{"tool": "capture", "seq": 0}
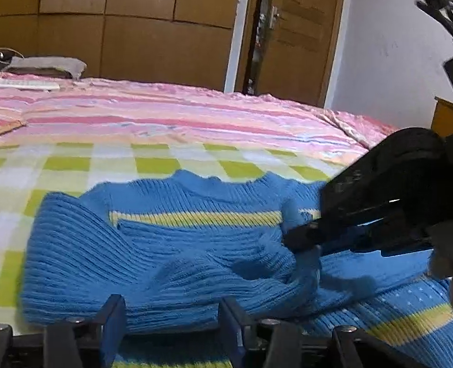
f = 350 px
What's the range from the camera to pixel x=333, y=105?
3.23 meters
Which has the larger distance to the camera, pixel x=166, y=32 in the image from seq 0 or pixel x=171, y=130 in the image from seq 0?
pixel x=166, y=32 in the image from seq 0
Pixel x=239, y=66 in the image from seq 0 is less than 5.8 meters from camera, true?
yes
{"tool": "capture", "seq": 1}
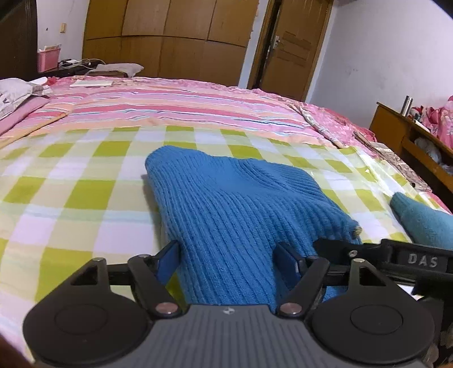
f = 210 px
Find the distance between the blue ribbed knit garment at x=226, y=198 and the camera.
0.18 meters
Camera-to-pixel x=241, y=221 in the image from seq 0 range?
0.32 meters
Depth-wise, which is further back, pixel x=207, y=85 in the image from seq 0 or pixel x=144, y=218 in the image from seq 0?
pixel x=207, y=85 in the image from seq 0
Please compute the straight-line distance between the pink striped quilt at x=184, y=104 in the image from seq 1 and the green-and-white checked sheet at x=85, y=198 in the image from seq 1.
0.45 meters
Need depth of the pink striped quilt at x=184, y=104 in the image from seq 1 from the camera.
0.56 meters
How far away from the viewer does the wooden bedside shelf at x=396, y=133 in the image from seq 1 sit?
1.07 meters
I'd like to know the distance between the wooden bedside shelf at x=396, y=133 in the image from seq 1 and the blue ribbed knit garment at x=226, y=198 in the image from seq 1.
1.54 meters
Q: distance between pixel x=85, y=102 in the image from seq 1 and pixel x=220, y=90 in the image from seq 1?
0.59 meters
